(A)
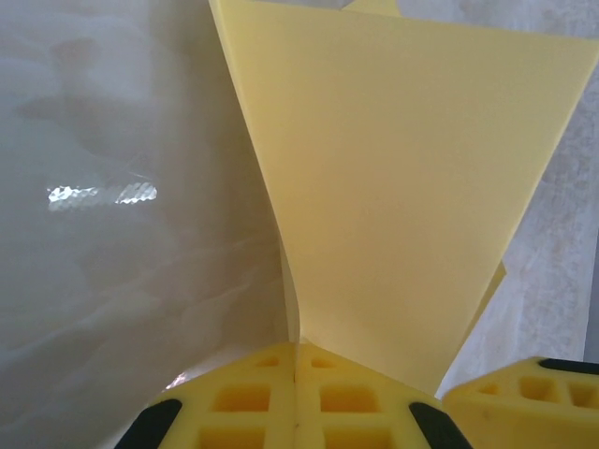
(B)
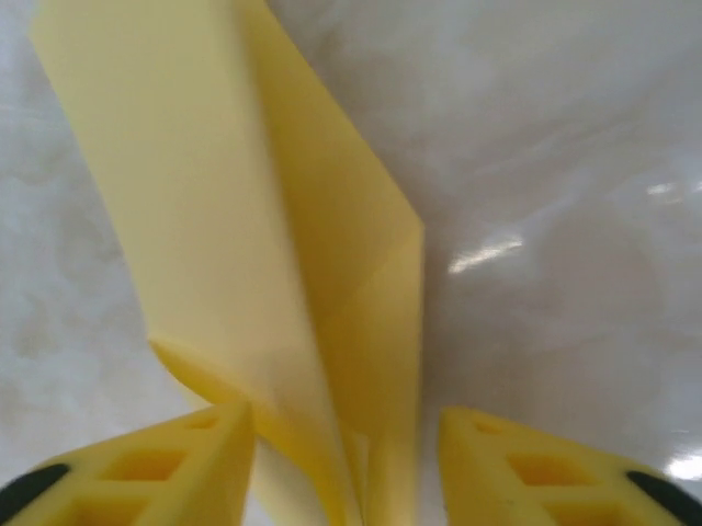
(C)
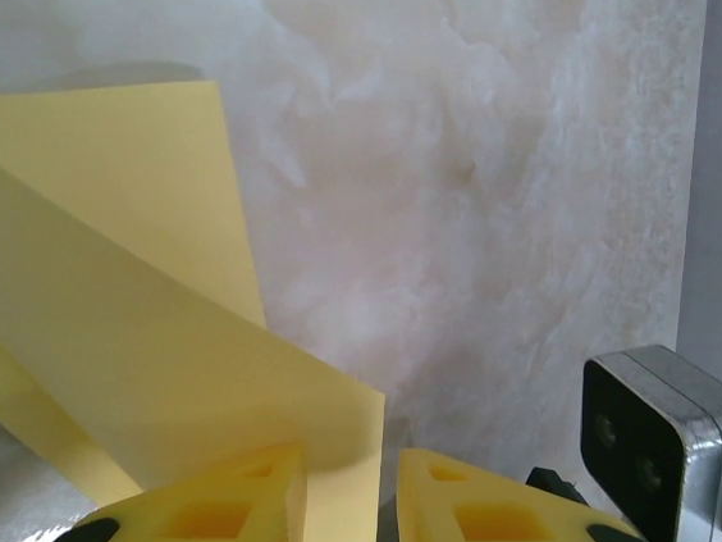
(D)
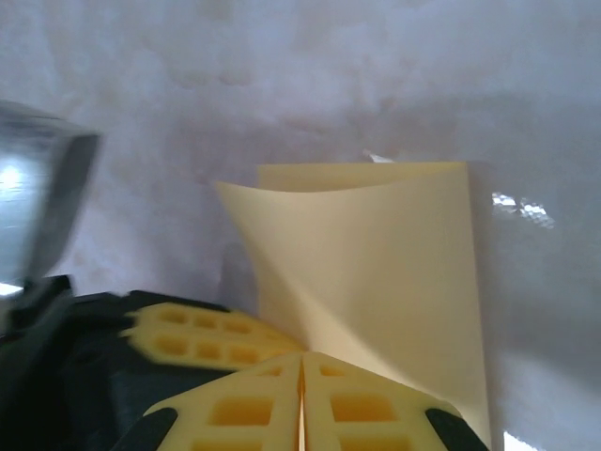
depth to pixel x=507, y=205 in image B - 9.3 cm
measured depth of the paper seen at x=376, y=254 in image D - 11.6 cm
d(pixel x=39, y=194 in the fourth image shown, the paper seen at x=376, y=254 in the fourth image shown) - 8.8 cm
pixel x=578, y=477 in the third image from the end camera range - 6.6 cm
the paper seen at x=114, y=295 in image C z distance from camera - 9.0 cm
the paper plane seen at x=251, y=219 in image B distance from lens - 10.5 cm
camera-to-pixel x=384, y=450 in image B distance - 10.5 cm
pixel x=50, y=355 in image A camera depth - 7.5 cm
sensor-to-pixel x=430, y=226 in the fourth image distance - 10.5 cm
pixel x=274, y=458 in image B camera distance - 11.7 cm
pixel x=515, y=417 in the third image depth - 23.9 cm
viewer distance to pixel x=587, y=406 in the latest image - 9.0 cm
